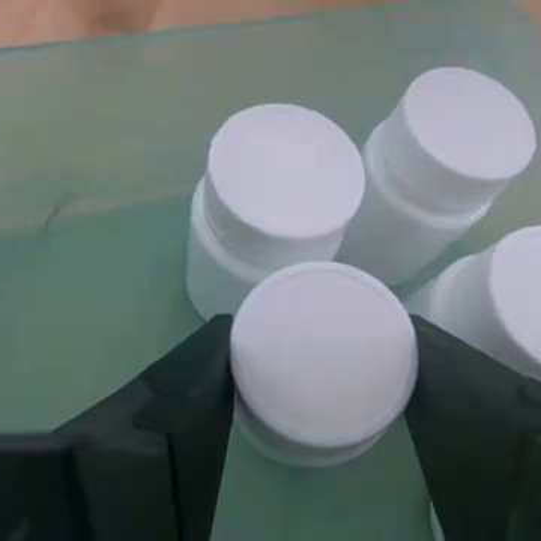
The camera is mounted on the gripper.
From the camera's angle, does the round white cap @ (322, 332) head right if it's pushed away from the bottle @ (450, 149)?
no
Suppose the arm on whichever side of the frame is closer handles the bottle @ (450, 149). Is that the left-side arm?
no
